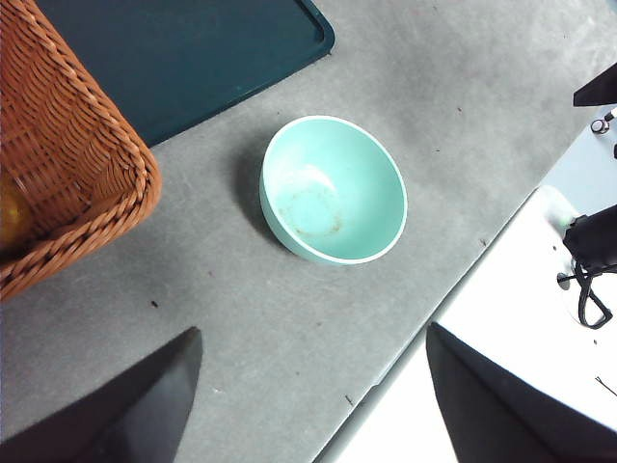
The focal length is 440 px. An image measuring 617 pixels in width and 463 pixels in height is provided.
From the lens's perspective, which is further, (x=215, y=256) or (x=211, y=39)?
(x=211, y=39)

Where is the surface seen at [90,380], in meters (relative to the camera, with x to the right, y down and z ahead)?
(-0.137, 0.090, 0.267)

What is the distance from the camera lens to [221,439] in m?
0.287

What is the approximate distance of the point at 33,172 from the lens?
283mm

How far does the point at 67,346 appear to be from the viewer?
0.879 feet

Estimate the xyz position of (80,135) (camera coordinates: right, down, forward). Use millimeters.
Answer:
(-146, -60, 274)

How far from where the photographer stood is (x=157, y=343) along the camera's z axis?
0.949ft

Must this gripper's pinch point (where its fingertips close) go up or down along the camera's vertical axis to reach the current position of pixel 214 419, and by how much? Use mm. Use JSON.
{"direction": "down", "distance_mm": 93}

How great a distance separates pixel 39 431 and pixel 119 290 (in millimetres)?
232

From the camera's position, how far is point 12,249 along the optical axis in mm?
251

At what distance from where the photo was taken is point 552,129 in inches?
22.43

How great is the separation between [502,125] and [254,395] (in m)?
0.422

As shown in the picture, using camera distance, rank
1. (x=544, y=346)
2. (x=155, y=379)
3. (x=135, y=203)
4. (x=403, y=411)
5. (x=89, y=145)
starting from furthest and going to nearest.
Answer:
1. (x=544, y=346)
2. (x=403, y=411)
3. (x=89, y=145)
4. (x=135, y=203)
5. (x=155, y=379)

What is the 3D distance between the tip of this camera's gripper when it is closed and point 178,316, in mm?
203

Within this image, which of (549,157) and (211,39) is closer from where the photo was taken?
(211,39)

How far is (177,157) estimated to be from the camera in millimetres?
339

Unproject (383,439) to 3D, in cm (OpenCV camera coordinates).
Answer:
(5.1, 15.6, 33.2)

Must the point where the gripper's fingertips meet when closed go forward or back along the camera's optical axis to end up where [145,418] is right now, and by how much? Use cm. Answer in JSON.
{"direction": "back", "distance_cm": 3.4}

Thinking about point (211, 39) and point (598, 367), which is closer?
point (211, 39)

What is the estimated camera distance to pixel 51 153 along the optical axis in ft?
0.949

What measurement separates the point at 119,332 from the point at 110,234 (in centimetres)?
7.7

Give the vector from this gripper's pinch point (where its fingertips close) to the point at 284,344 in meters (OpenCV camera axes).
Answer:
(-0.024, 0.054, 0.202)

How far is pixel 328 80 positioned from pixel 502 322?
289mm

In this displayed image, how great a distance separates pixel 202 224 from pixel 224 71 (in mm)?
141

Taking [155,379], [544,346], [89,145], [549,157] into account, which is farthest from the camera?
[549,157]

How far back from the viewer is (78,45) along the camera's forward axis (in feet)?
1.087

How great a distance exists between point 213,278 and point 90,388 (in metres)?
0.102
